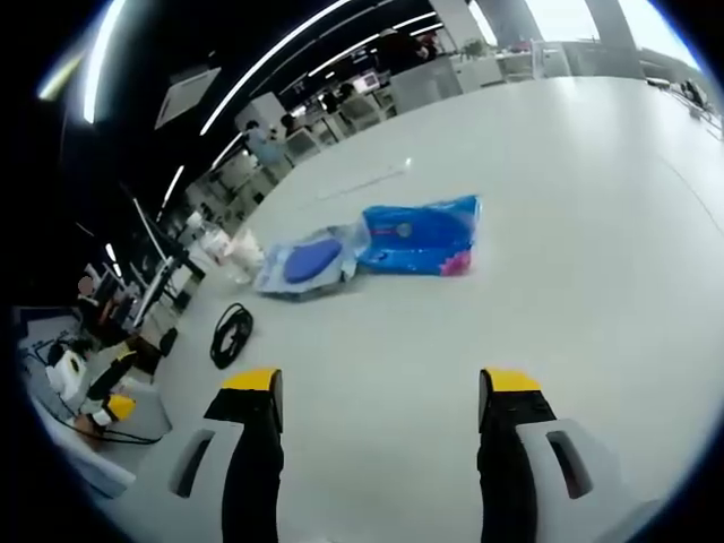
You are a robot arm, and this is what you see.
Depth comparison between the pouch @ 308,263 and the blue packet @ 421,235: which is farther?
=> pouch
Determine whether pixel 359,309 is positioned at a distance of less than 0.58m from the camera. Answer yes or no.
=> yes
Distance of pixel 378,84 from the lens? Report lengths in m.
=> 2.754
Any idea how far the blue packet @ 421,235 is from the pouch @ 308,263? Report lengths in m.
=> 0.168
